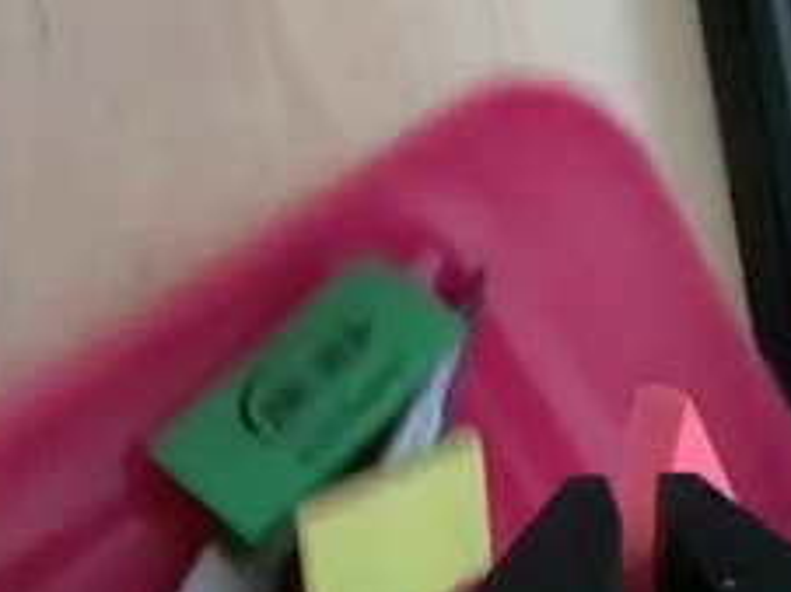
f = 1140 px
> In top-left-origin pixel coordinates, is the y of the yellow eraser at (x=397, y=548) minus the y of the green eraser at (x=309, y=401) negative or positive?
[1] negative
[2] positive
2
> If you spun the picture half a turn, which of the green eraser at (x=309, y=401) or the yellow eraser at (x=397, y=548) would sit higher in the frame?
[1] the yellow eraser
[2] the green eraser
1
